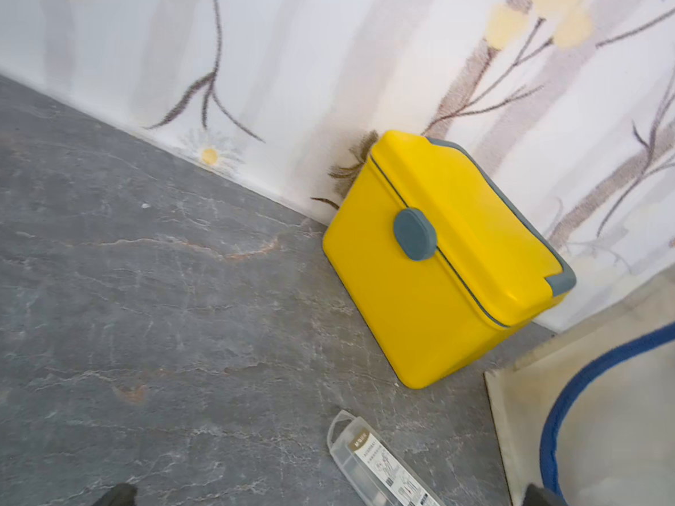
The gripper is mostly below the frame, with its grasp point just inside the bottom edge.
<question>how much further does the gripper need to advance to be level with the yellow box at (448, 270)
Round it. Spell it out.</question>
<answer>nine inches</answer>
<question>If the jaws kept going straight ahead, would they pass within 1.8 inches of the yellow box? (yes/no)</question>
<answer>no</answer>
